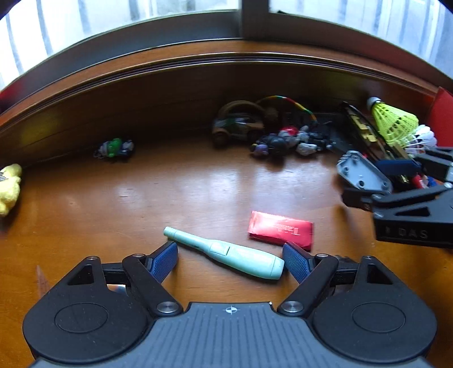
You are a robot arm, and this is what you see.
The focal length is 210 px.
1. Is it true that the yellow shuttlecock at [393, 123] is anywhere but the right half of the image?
no
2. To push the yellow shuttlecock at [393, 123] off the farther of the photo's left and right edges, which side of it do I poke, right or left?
right
